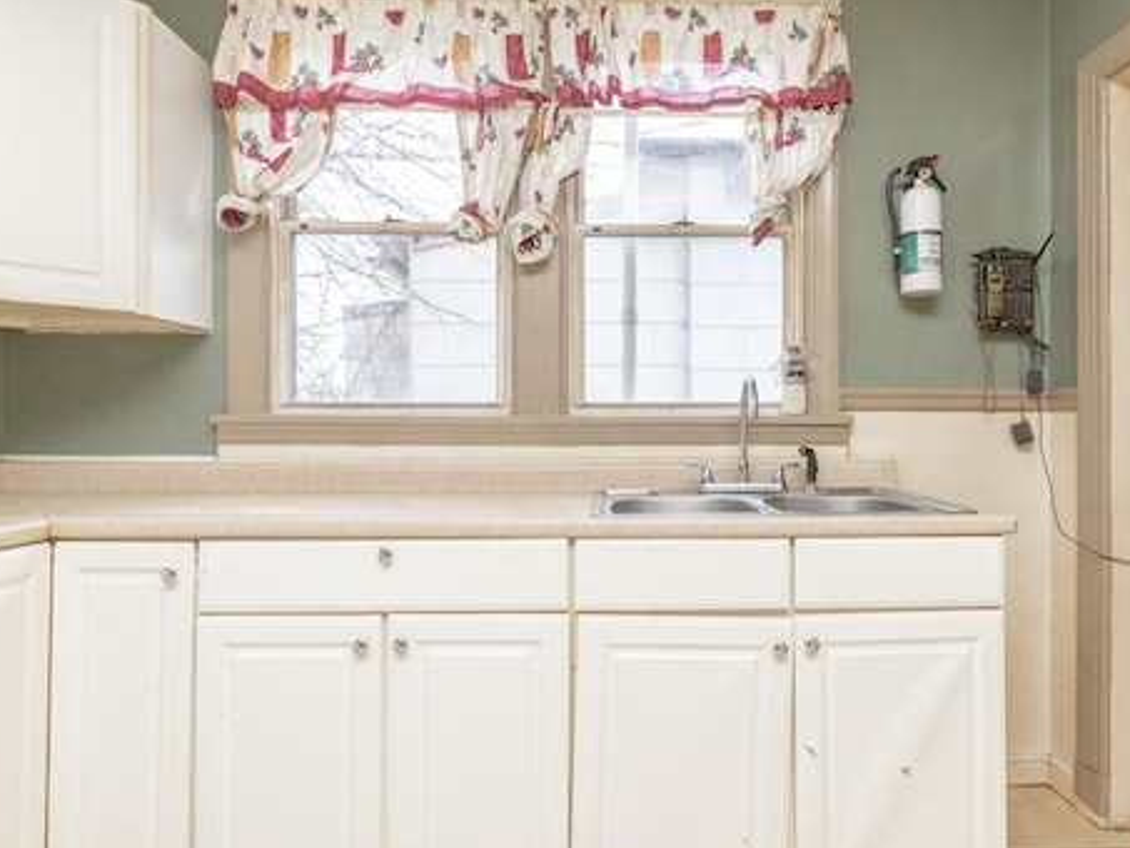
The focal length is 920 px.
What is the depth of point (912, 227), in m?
2.503
